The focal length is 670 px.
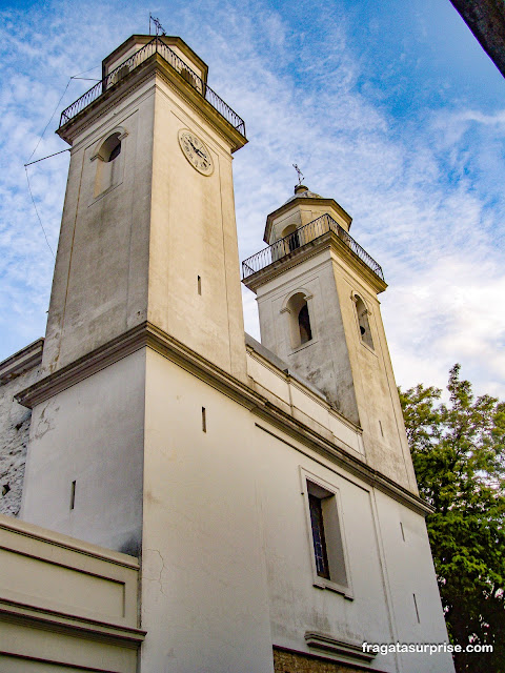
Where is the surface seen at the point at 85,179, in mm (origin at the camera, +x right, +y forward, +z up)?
(-3886, 15578, 3666)

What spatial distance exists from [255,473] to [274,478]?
1000mm

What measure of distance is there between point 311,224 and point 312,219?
2.33 ft

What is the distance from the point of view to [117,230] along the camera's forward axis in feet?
44.8

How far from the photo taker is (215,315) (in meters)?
13.4

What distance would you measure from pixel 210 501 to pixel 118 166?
8.13 metres

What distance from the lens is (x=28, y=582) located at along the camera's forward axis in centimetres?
768

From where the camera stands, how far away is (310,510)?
14.6 m

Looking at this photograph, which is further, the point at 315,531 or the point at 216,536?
the point at 315,531

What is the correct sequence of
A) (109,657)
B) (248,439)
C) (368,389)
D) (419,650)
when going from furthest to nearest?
(368,389), (419,650), (248,439), (109,657)

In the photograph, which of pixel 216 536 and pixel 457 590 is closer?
pixel 216 536

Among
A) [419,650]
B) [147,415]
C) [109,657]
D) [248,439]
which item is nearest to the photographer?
[109,657]

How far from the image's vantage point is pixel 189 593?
943cm

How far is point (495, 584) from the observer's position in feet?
64.3

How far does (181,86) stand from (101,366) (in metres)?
8.09

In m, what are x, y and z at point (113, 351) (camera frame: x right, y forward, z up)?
(-2.37, 11.36, -0.26)

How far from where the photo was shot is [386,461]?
18234 millimetres

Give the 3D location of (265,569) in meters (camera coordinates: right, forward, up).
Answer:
(0.22, 11.34, -3.95)

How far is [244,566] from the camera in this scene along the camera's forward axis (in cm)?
1077

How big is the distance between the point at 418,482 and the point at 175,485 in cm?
1384

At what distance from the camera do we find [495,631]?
2192 cm

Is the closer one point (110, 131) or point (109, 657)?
point (109, 657)

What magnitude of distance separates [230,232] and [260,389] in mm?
3914
